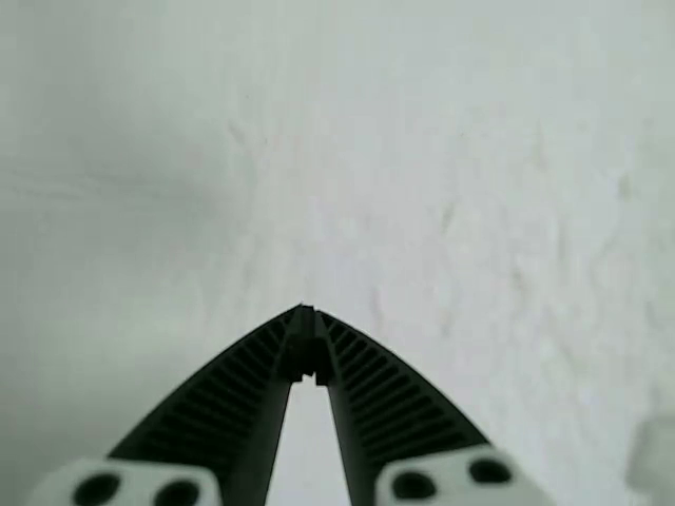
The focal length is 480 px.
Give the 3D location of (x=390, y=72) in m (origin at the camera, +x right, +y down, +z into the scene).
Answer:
(0.022, -0.074, 0.197)

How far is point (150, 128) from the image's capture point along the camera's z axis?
202 mm

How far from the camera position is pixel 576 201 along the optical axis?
193 mm

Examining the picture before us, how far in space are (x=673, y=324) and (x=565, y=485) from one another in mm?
78

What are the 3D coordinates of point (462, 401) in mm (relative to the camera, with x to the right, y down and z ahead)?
(51, 60, 195)

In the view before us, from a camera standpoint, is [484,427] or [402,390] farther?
[484,427]

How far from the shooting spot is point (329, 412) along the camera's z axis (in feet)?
0.65

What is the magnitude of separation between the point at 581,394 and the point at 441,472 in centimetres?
14.5

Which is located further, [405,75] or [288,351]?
[405,75]

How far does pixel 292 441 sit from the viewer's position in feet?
0.65

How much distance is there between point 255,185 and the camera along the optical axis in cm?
20.0

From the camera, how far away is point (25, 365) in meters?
0.20

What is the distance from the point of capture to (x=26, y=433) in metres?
0.20

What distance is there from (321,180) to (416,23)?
75 mm

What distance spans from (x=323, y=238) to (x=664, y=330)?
0.14 metres

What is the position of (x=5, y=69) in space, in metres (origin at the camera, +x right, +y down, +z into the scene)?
(-0.143, -0.080, 0.205)

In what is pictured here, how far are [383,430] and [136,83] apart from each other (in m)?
0.18

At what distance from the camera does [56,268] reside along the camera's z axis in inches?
8.00

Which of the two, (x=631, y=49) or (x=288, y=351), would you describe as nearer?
(x=288, y=351)

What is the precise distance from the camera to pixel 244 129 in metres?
0.20

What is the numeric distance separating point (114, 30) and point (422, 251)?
0.526 feet
